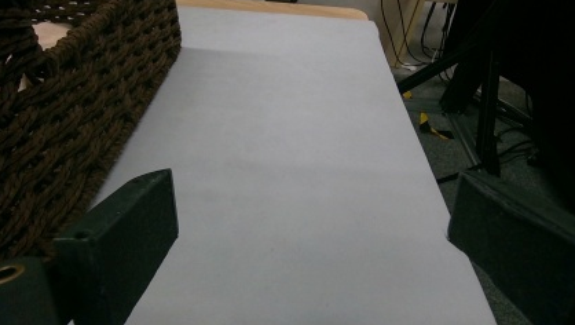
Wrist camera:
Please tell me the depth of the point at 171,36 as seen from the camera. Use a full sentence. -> In camera coordinates, the point at 171,36 has a depth of 28.6 cm.
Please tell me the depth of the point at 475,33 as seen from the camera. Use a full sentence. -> In camera coordinates, the point at 475,33 has a depth of 102.2 cm.
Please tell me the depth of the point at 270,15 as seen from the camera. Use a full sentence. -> In camera coordinates, the point at 270,15 has a depth of 39.0 cm.
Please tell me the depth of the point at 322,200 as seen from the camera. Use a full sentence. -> In camera coordinates, the point at 322,200 has a depth of 19.2 cm.
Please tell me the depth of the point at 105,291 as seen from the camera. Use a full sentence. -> In camera coordinates, the point at 105,291 has a depth of 6.0 cm.
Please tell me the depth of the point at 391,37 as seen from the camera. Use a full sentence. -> In camera coordinates, the point at 391,37 has a depth of 140.9 cm.
